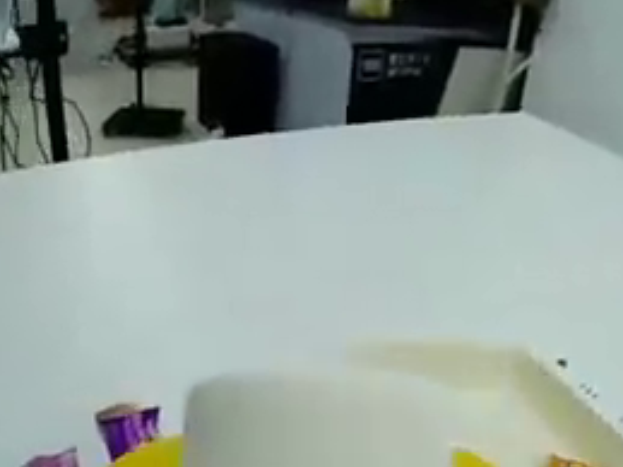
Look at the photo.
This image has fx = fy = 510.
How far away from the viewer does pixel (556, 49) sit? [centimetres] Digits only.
217.7

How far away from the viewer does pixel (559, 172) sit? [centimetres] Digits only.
70.9

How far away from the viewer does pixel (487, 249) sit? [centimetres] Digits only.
49.6

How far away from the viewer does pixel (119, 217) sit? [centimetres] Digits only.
48.4

